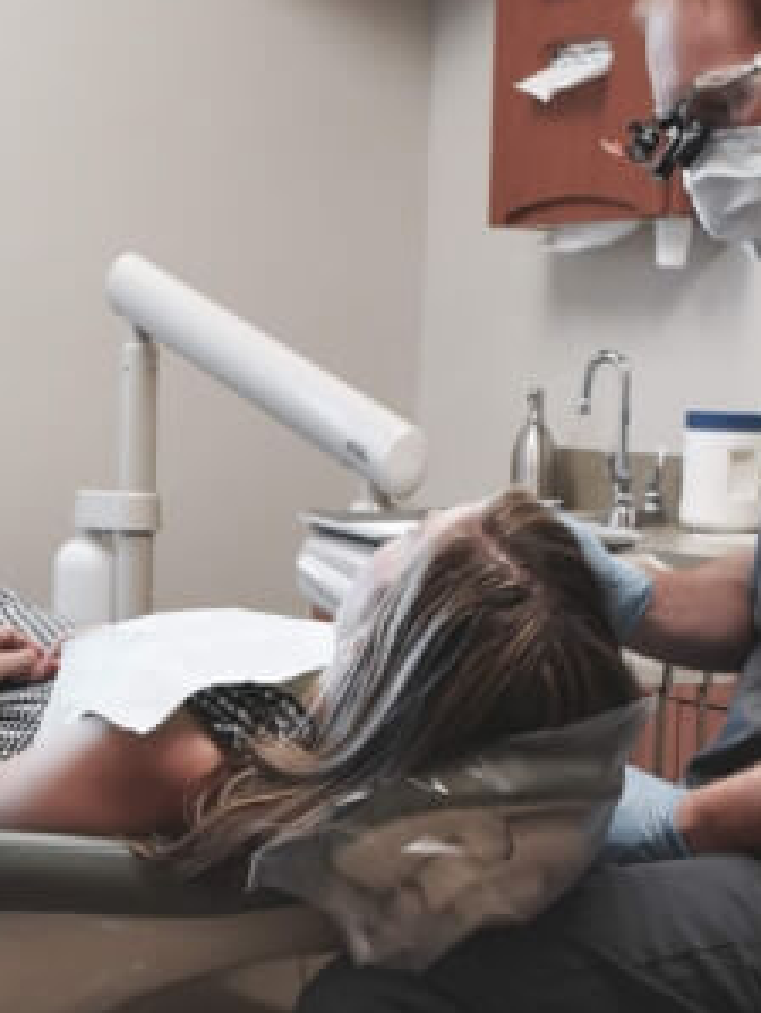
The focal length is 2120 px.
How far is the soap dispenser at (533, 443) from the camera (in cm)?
358.8
